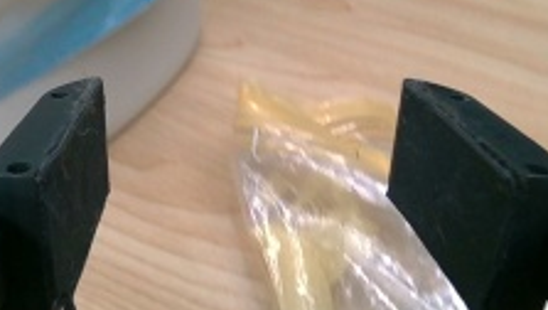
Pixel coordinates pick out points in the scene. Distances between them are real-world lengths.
How far is it from the spot at pixel (x=244, y=180) over to the spot at pixel (x=448, y=23)?
About 18.3 cm, straight-line.
Which would the camera see as farther away: the spot at pixel (x=18, y=266) or the spot at pixel (x=448, y=23)?
The spot at pixel (x=448, y=23) is deeper.
How far is the spot at pixel (x=364, y=303) from me, looking through this camera?
23.1 cm.
distance the spot at pixel (x=133, y=220) and the spot at pixel (x=129, y=139)
Just about 5.1 cm.
What's the camera depth reading for the spot at pixel (x=244, y=180)?
About 23.5 cm from the camera.
Is the spot at pixel (x=296, y=3) farther from the camera than the spot at pixel (x=129, y=139), or is it the other way around?
The spot at pixel (x=296, y=3).
For this image, is the spot at pixel (x=133, y=220) less than 45 cm away from the camera? True or false?
True
